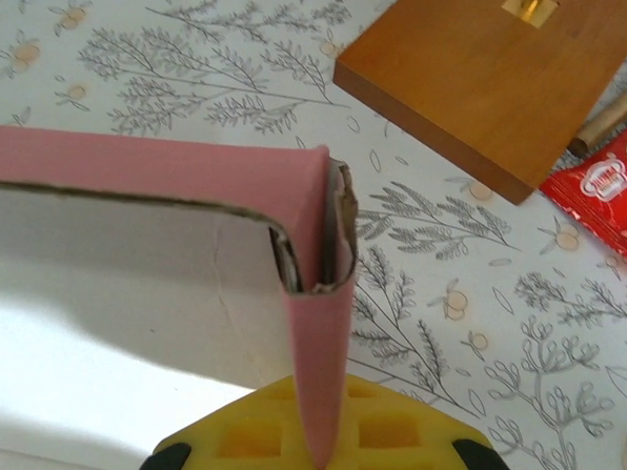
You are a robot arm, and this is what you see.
- Give me the range from the camera to point [468, 204]. (in centimeters) Just the number.
= 20.6
- Say the depth of point [150, 80]. (in centimeters) Just the number.
= 22.8
- How far back from the lens is point [453, 38], in centimeters? Just the number.
= 22.3
- So which is further, point [276, 407] or point [48, 99]?
= point [48, 99]
- How far from the camera would you say point [189, 60] is, in centimeters? Just the number.
= 23.4
- Range to point [546, 217], in centimeters? Just the number.
= 20.5
